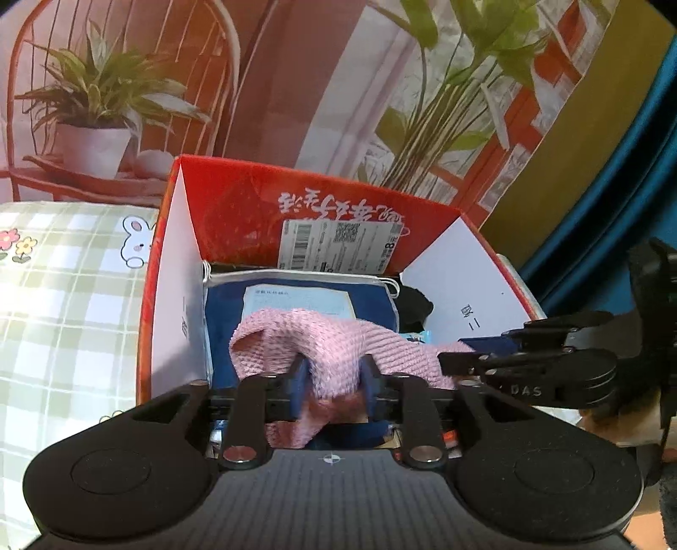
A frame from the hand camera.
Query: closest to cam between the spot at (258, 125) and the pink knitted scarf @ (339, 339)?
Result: the pink knitted scarf @ (339, 339)
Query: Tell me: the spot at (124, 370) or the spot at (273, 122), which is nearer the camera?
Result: the spot at (124, 370)
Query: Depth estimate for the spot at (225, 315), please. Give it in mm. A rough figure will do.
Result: 252 mm
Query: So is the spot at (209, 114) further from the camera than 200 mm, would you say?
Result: yep
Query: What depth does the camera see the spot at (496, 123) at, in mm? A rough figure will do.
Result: 402 mm
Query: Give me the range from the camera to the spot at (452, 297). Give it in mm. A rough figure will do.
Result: 314 mm
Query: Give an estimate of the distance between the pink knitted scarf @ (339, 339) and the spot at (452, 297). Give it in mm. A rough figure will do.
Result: 216 mm
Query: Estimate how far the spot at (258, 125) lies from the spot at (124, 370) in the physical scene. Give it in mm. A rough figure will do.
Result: 334 mm
